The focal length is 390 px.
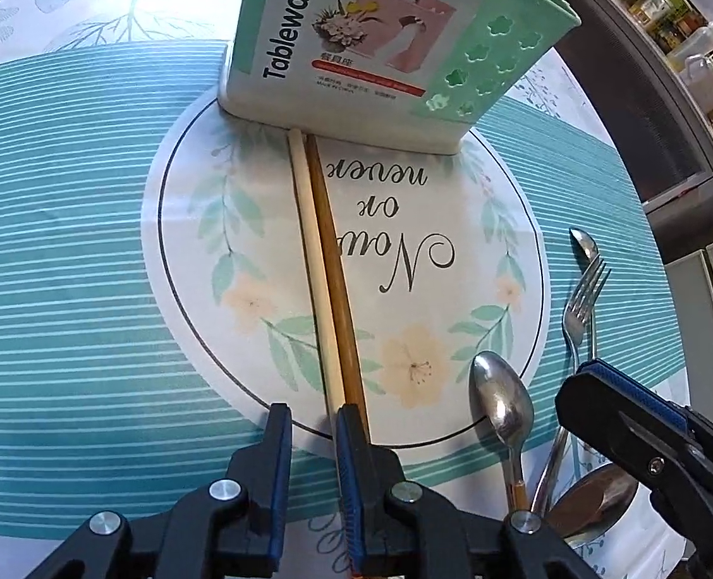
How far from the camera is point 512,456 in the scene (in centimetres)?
15.1

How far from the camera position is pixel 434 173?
0.192 meters

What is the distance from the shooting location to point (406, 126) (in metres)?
0.170

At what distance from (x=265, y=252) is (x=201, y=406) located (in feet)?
0.199

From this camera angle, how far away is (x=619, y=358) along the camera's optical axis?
8.56 inches

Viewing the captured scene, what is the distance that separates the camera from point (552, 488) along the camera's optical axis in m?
0.159

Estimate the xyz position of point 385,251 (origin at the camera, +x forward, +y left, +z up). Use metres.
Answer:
(0.163, -0.012, 0.016)

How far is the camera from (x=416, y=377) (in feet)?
0.493

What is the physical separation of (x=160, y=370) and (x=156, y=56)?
6.24 inches

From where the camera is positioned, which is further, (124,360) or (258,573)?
(124,360)

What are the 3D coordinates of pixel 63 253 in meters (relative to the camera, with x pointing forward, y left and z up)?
(0.112, 0.105, 0.015)

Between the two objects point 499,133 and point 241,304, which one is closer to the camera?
point 241,304

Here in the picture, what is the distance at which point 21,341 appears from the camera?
0.316 ft

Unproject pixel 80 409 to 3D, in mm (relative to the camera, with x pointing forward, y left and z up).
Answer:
(99, 89, -39)

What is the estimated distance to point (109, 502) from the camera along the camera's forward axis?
0.093m

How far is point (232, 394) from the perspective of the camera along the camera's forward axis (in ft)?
0.399

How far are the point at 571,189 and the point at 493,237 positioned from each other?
115 millimetres

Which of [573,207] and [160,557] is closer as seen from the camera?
[160,557]

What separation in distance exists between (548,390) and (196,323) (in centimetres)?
16.9

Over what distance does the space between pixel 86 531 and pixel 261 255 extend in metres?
0.109

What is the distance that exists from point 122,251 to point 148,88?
0.286ft

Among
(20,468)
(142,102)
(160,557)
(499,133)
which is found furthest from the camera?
(499,133)

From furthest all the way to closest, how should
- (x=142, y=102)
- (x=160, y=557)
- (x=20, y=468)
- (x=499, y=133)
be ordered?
1. (x=499, y=133)
2. (x=142, y=102)
3. (x=20, y=468)
4. (x=160, y=557)
